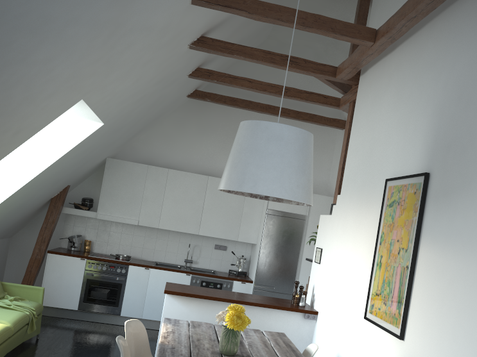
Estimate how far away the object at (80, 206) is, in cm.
851.4
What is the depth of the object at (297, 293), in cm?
661.1
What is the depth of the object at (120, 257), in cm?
849.1
